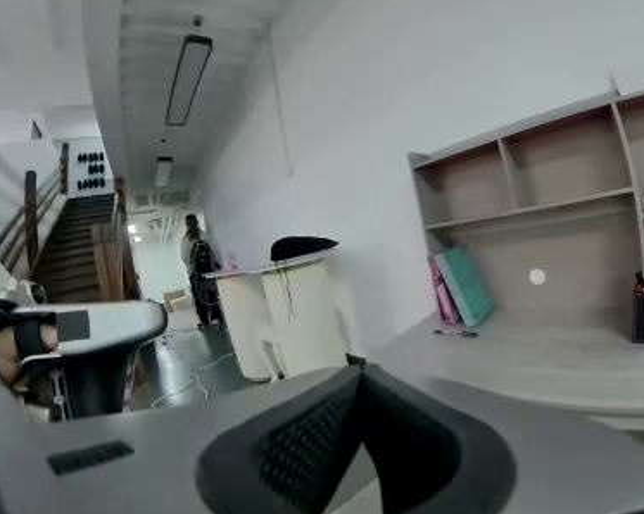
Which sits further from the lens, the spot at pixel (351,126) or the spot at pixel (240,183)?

The spot at pixel (240,183) is further away.

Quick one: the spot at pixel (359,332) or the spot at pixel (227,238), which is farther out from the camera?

I'd go with the spot at pixel (227,238).

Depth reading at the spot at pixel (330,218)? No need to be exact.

Depth: 1.5 meters.

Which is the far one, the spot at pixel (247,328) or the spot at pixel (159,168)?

I think the spot at pixel (159,168).

